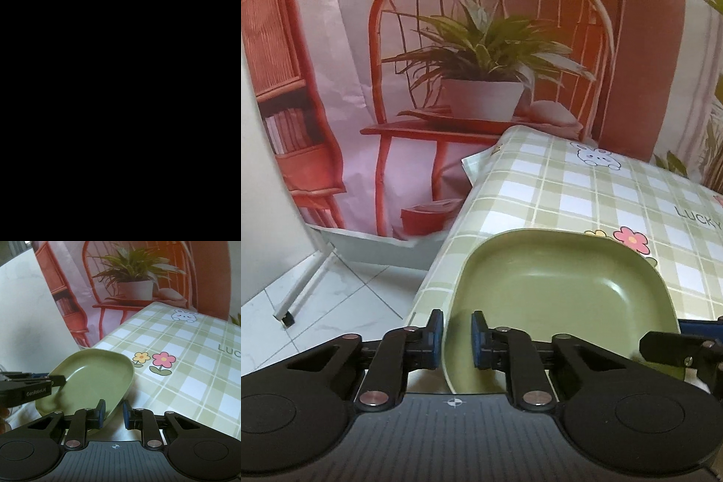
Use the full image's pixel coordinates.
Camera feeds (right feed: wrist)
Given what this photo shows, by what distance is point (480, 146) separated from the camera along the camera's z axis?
1.544 feet

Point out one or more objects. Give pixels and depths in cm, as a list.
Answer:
- green squarish plate [565,293]: 19.5 cm
- checked table [590,186]: 31.7 cm

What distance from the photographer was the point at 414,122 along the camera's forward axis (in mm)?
444

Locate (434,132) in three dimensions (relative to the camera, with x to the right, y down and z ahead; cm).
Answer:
(-7.9, -19.0, 45.9)

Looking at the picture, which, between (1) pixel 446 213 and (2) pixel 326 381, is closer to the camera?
(2) pixel 326 381

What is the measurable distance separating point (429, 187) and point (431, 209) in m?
0.046

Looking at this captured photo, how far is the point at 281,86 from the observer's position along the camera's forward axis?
0.371 meters

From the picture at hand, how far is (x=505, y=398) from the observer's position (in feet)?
0.196

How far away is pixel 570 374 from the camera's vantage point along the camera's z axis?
0.238 feet

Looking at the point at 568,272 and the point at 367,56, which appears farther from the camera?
the point at 367,56

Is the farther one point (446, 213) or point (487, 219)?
point (446, 213)

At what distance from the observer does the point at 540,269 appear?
206mm

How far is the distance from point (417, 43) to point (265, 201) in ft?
1.896

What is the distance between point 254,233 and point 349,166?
1.285ft

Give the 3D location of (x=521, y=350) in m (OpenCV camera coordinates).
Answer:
(0.013, 0.035, 0.085)

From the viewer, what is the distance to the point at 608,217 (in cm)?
27.5

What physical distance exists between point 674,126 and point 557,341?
457 mm

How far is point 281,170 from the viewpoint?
0.530 metres
